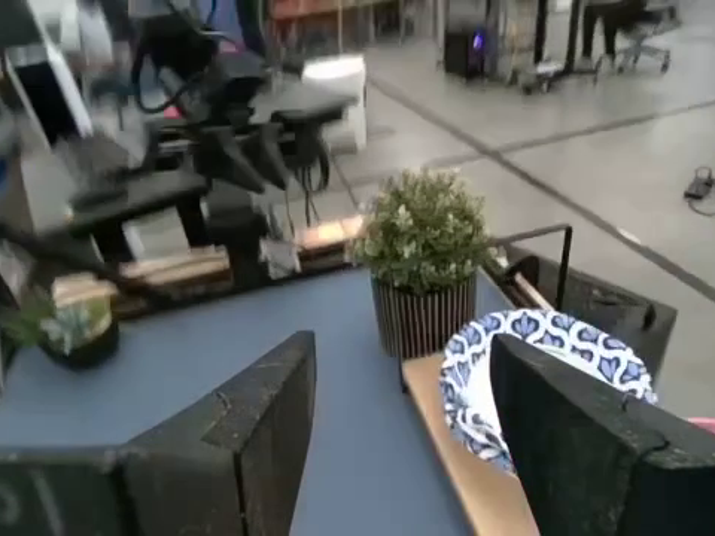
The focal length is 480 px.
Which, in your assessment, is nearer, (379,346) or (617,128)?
(379,346)

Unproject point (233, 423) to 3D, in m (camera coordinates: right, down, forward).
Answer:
(-0.017, 0.021, 0.065)

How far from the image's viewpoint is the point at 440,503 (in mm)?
457

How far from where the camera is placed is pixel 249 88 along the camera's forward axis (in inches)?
20.30

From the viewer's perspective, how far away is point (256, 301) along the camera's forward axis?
2.572 ft

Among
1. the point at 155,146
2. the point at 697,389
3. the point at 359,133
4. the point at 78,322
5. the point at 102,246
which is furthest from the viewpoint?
the point at 359,133

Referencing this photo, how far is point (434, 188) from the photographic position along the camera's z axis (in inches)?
21.76

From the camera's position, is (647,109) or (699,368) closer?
(699,368)

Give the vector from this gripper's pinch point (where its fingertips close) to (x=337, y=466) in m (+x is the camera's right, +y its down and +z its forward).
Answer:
(-0.031, 0.189, 0.394)

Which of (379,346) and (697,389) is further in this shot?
(697,389)

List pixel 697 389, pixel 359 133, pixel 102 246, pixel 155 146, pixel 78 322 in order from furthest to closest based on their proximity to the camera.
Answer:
1. pixel 359 133
2. pixel 697 389
3. pixel 102 246
4. pixel 78 322
5. pixel 155 146

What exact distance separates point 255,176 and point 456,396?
29.5cm

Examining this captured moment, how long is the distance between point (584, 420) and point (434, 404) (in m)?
0.458

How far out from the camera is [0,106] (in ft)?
7.029

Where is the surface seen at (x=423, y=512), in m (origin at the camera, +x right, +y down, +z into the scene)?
(0.062, 0.230, 0.451)

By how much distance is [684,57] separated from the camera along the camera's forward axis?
4674 mm

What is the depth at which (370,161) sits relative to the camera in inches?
134.47

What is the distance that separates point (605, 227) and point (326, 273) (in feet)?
6.648

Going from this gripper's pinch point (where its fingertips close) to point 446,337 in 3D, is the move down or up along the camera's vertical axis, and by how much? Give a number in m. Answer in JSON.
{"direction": "down", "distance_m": 0.067}

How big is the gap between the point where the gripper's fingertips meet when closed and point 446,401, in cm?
37.3

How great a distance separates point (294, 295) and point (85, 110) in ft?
3.504

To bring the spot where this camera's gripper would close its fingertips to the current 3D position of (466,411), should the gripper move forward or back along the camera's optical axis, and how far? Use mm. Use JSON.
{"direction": "forward", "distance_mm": 321}

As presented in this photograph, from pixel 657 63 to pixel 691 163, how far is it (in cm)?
231.1

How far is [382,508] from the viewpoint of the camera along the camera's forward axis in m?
0.458

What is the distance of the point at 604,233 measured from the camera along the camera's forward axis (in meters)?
2.350

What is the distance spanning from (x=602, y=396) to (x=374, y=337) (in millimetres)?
607

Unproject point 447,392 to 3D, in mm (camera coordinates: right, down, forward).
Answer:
(86, 118, 460)
